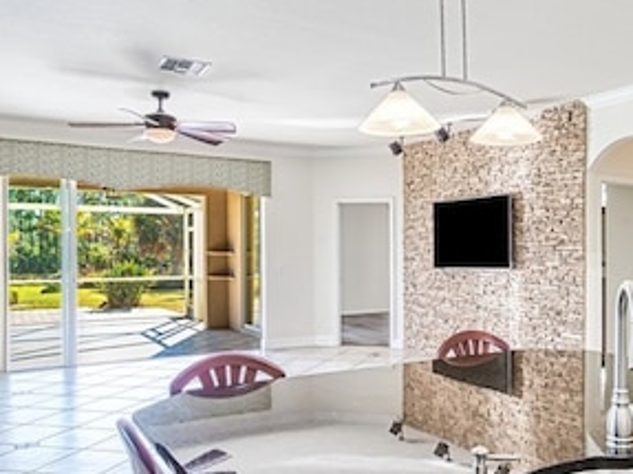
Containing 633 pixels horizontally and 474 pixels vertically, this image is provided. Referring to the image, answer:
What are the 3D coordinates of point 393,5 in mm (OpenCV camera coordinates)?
(455, -1299, 3656)

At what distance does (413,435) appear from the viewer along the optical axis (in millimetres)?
1610

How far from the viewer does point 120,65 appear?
524cm

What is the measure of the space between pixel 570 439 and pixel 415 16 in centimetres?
294

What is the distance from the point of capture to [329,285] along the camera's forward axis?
9.10m

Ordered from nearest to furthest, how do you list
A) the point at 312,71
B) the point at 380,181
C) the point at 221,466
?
the point at 221,466
the point at 312,71
the point at 380,181

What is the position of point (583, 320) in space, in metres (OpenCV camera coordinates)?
(2.45, 0.77, 5.55)

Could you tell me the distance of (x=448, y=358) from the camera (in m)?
2.85

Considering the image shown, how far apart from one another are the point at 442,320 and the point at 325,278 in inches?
82.0

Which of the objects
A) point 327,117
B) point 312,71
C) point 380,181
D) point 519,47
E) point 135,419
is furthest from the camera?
point 380,181

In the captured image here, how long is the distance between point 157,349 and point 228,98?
424 centimetres

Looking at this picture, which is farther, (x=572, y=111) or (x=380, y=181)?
(x=380, y=181)

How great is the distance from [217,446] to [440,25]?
3067 millimetres

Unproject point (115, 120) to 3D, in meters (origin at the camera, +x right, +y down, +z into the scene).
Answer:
(-2.04, -1.23, 7.46)

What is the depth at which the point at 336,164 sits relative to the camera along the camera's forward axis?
29.8 feet

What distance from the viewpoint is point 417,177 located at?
805cm

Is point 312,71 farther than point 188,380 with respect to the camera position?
Yes

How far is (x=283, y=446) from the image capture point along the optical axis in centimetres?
159

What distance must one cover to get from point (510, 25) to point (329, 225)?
5510 millimetres

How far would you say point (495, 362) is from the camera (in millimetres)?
2596

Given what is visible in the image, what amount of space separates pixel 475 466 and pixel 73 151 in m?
7.34

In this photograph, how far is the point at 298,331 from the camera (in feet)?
29.4

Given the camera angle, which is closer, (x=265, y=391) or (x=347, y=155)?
(x=265, y=391)
